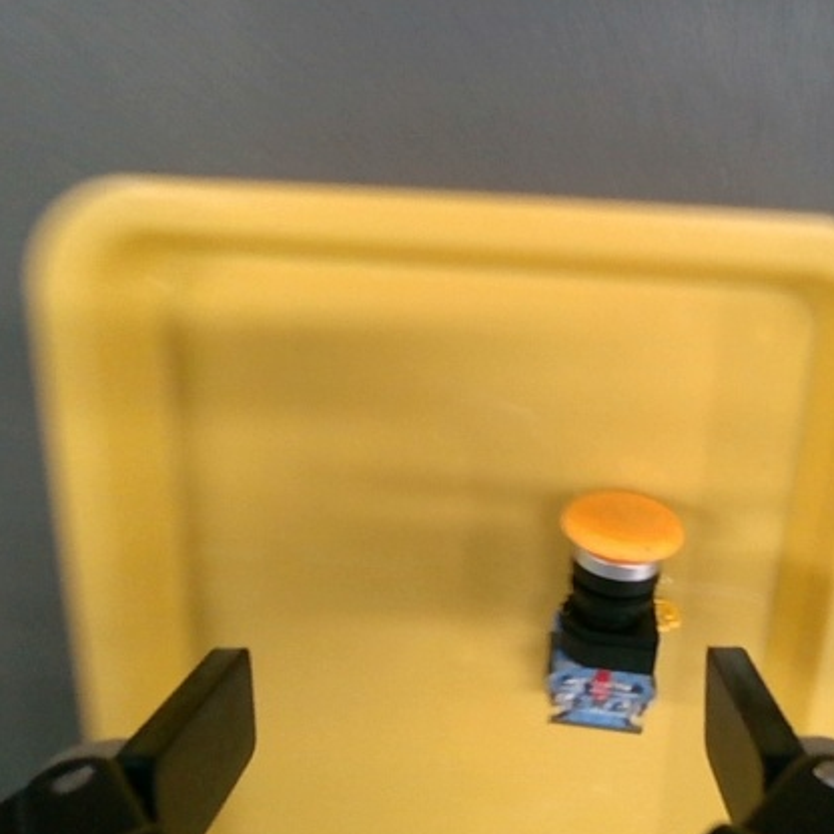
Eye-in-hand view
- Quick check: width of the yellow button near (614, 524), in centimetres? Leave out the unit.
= 3.8
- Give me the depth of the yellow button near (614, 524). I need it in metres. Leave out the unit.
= 0.246
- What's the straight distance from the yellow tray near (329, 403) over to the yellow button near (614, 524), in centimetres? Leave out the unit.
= 10.5
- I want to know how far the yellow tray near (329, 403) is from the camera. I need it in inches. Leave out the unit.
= 10.5
